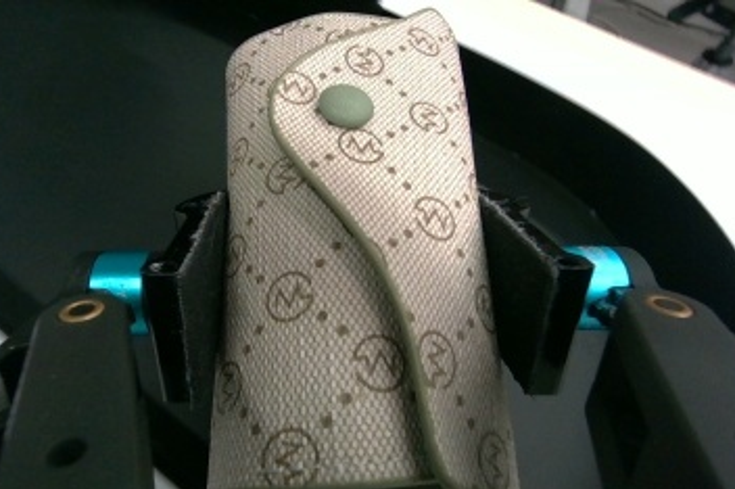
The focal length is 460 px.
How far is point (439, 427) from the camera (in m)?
0.069
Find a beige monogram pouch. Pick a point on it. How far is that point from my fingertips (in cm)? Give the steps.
Where the fingertips would meet: pixel (346, 276), depth ≈ 11.2 cm
Beige monogram pouch: pixel (362, 406), depth ≈ 7.0 cm
Ahead = object depth - fingertip depth = 7.0 - 11.2 = -4.2 cm
Right of the fingertips ≈ -0.1 cm
Down from the fingertips ≈ 1.7 cm
Straight-line distance = √(ahead² + right² + down²) = √((-4.2)² + (-0.1)² + 1.7²) = 4.5 cm
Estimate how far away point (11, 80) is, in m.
0.168
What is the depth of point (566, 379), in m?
0.123
